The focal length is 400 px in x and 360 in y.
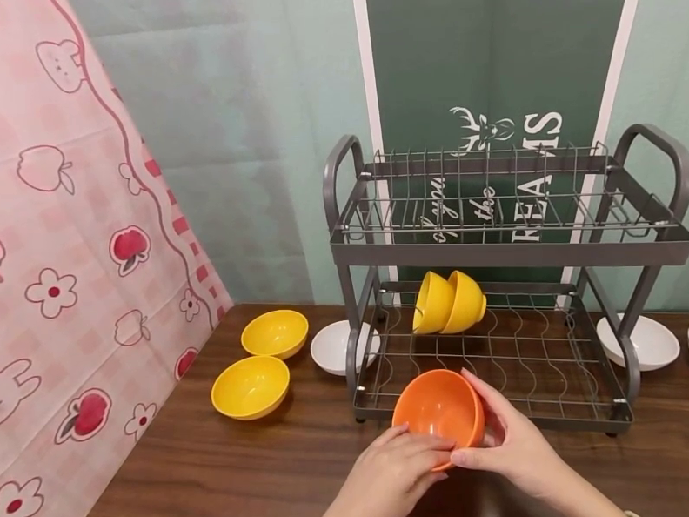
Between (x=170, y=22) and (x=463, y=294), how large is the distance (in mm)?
548

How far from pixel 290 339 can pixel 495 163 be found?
1.543 ft

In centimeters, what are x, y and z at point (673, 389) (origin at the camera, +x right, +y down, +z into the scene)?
(49.0, 21.8, 54.7)

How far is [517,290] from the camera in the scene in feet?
2.197

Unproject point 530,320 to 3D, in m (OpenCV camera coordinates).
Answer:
(0.341, 0.128, 0.704)

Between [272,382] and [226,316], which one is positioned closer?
[272,382]

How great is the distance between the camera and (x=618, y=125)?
50.0 centimetres

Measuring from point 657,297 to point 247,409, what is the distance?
0.730 meters

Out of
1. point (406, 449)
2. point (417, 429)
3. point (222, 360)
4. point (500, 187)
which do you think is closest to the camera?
point (406, 449)

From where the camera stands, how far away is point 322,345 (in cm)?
66.8

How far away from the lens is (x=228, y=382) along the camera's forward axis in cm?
61.8

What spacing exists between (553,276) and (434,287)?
238 millimetres

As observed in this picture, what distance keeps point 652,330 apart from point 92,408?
0.802 meters

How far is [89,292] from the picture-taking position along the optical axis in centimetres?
56.6

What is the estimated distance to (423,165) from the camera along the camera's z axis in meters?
0.574

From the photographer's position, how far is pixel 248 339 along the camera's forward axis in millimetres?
714

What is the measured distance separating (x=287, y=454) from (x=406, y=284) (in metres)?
0.347

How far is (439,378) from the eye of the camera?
18.13 inches

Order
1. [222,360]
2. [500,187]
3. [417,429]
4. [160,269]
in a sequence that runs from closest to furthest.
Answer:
[417,429] < [500,187] < [160,269] < [222,360]

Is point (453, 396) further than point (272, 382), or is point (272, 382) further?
point (272, 382)

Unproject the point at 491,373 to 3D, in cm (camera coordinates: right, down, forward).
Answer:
(23.7, 20.5, 62.5)

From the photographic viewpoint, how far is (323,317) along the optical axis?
80.0cm

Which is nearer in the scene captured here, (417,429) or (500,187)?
(417,429)
